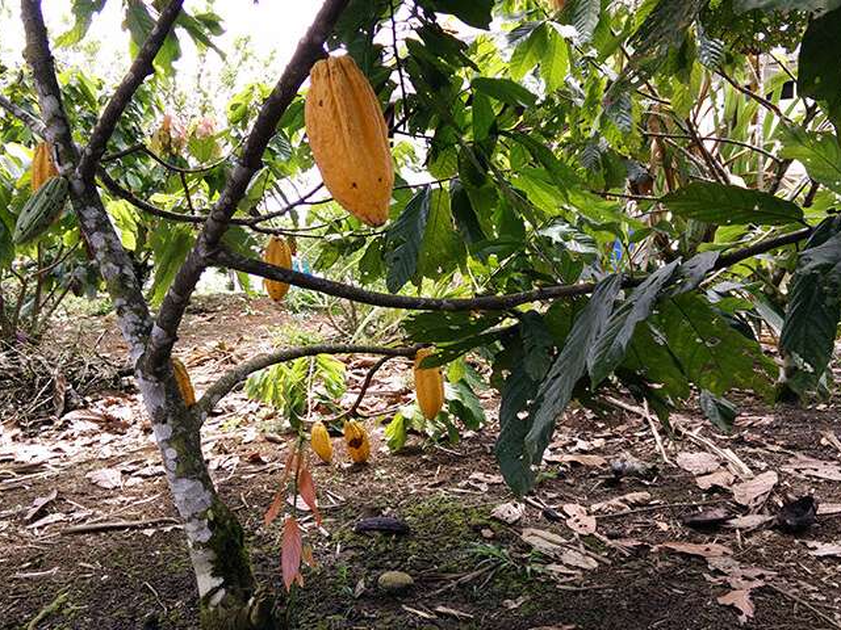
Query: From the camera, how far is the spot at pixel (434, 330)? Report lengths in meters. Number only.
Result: 1.52
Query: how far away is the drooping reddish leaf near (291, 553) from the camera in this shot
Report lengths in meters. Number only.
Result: 1.55
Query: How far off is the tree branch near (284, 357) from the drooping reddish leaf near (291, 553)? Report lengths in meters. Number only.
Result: 0.39
